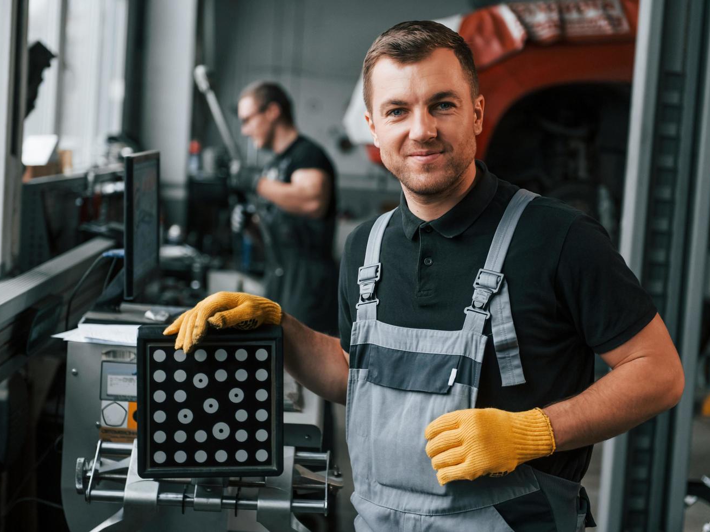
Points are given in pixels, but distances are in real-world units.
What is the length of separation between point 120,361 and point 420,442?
2.62ft

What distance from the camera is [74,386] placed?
187 centimetres

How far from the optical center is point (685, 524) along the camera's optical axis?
3505 millimetres

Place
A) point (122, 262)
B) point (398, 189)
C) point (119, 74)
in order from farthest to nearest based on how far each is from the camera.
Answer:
1. point (398, 189)
2. point (119, 74)
3. point (122, 262)

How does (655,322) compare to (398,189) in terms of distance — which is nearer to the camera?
(655,322)

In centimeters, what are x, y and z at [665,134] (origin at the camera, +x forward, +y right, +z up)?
(277, 106, 45)

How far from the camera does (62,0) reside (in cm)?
407

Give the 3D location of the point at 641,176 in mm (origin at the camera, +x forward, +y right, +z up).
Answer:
(2747, 972, 303)

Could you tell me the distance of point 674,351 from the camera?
144 centimetres

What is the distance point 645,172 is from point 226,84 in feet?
20.5

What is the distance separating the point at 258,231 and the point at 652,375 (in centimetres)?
420

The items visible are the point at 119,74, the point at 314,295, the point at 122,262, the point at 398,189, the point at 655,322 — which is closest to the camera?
the point at 655,322

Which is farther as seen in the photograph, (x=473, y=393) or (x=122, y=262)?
(x=122, y=262)

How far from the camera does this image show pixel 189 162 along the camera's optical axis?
605 cm

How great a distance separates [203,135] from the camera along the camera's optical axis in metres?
8.05

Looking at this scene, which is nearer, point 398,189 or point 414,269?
point 414,269

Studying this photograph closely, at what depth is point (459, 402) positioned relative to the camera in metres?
1.40

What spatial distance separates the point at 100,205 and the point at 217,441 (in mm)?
2753

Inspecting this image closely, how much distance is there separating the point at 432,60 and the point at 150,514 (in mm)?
1018

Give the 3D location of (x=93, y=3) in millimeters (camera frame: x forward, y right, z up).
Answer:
(5009, -1634, 1642)

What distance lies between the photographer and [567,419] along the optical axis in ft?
4.44

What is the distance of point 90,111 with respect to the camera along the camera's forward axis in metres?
5.11

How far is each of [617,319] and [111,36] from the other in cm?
496
